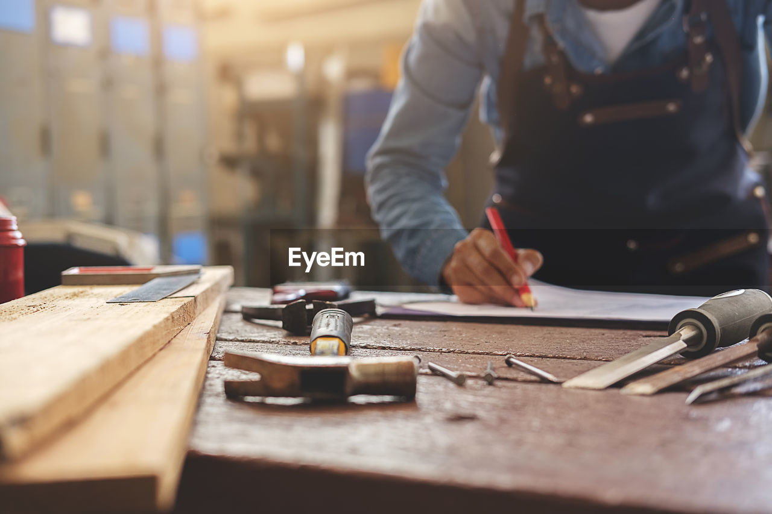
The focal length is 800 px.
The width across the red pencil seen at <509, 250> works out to 1 cm.
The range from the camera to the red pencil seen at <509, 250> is 84 cm.
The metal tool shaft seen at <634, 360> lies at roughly 56 cm from the camera.
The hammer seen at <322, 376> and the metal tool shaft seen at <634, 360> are 22 cm apart.
